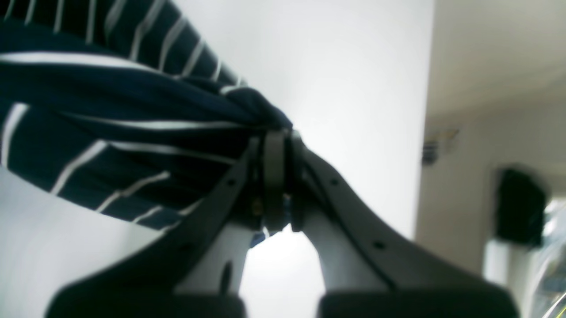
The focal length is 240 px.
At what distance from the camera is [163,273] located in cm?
5.1

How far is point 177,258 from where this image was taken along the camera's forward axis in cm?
5.5

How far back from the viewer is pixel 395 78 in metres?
0.475

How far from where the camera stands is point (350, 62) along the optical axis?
16.62 inches

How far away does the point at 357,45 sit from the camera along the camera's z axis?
433 millimetres

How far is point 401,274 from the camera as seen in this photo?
0.165 ft

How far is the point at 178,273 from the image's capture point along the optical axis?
0.050 metres
